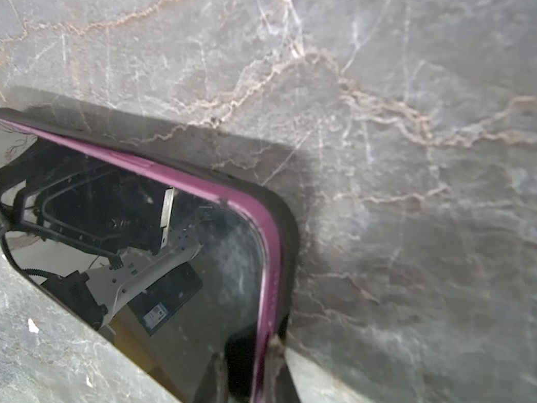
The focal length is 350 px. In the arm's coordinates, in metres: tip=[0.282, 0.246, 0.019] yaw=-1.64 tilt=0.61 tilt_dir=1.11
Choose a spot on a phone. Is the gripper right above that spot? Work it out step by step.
Phone: pixel (158, 245)
Where the gripper would land: (246, 366)
Error right in the picture: about -0.032 m
Error up in the picture: about 0.026 m
Picture right, in the arm's axes = (cos(yaw), sin(yaw)) = (cos(-1.64), sin(-1.64)) = (-0.069, -0.998)
Picture up, in the arm's axes = (-sin(yaw), cos(yaw)) = (0.998, -0.069)
Move = error right * picture right + error up * picture up = -0.032 * (-0.069, -0.998) + 0.026 * (0.998, -0.069) = (0.028, 0.030) m
New position = tip + move = (0.282, 0.246) + (0.028, 0.030) = (0.310, 0.276) m
Length of the move = sqrt(0.028^2 + 0.030^2) = 0.041 m
Lined up (within 0.02 m)? 0.041 >= 0.02, so no
